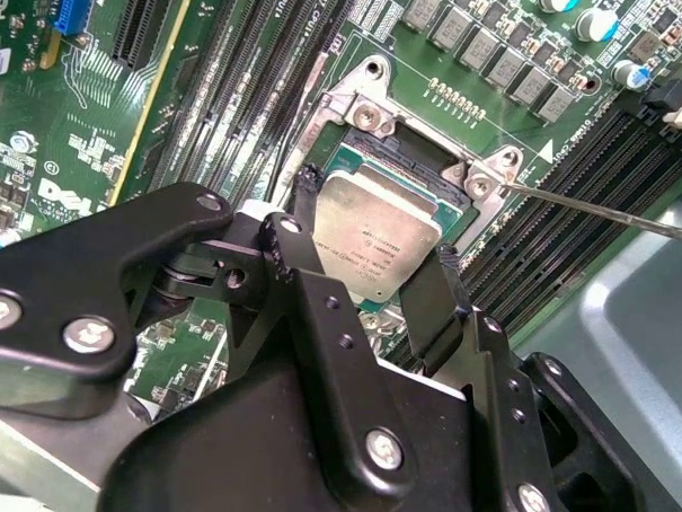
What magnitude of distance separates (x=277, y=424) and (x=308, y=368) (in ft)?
0.037

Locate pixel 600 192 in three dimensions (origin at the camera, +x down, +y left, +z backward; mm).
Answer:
(-23, -93, -160)

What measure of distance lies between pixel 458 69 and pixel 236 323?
0.337 ft

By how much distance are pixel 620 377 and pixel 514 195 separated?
7.3cm

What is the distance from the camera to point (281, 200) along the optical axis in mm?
163

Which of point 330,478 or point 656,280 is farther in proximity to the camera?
point 656,280

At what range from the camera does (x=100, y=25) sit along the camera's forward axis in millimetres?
135

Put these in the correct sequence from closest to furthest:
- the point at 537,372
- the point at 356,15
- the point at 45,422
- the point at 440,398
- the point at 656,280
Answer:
1. the point at 45,422
2. the point at 440,398
3. the point at 537,372
4. the point at 356,15
5. the point at 656,280

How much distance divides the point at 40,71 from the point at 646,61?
7.58 inches

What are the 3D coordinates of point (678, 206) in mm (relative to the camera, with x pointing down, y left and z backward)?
(-18, -124, -163)

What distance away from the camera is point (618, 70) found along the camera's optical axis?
0.139 metres

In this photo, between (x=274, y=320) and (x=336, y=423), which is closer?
(x=336, y=423)

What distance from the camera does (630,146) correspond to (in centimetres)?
15.0

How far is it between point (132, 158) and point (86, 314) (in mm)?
72

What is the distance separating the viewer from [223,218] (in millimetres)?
105

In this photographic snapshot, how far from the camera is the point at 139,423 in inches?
2.54

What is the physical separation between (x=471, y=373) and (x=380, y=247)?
6.4cm

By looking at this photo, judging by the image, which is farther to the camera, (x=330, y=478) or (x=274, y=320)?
(x=274, y=320)

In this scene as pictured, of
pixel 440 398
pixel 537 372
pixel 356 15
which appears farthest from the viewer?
pixel 356 15

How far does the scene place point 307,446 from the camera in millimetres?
66

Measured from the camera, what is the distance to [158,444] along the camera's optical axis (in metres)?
0.057

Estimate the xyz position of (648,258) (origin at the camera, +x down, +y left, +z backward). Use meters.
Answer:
(0.001, -0.117, -0.169)

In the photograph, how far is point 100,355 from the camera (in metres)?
0.061
